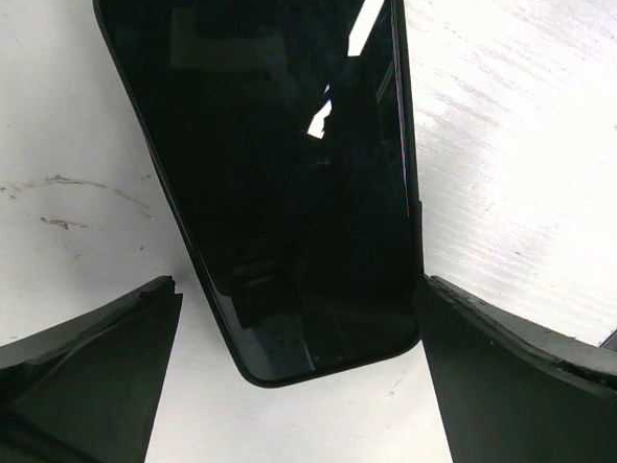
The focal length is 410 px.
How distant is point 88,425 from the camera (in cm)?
8.4

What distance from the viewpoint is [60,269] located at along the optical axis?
14.4cm

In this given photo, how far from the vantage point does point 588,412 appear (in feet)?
0.20

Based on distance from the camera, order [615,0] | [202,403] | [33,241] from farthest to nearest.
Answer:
[202,403] → [33,241] → [615,0]

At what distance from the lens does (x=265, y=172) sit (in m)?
0.12

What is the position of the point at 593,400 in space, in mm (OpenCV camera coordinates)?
(42, 25, 61)

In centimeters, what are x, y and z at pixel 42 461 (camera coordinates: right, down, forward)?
(-4.7, 4.1, 7.1)

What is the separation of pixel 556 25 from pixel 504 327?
0.09 metres

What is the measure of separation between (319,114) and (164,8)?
0.149ft

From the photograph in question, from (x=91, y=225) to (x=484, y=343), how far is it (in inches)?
4.91

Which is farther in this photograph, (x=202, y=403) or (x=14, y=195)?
(x=202, y=403)

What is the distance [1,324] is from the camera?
6.06 inches

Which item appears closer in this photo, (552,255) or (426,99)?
(426,99)

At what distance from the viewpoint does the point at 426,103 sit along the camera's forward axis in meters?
0.12

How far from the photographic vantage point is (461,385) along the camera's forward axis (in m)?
0.11

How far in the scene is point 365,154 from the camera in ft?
0.39

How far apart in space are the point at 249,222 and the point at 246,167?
0.057ft

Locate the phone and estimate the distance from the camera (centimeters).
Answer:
(268, 169), 11.8 centimeters
